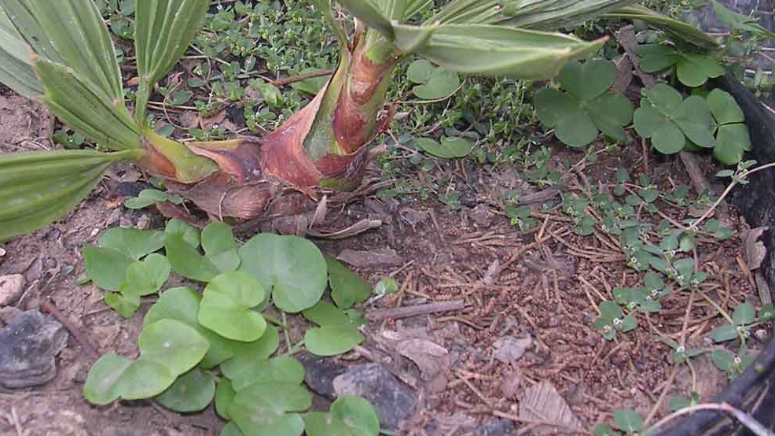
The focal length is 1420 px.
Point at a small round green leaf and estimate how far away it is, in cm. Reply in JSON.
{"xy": [270, 413], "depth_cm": 42.2}
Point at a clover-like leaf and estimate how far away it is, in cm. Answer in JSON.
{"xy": [584, 104], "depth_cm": 53.0}
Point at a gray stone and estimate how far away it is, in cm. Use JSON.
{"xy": [26, 349], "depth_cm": 43.9}
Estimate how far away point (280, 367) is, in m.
0.440
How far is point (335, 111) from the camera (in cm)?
46.8
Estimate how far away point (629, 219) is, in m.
0.510
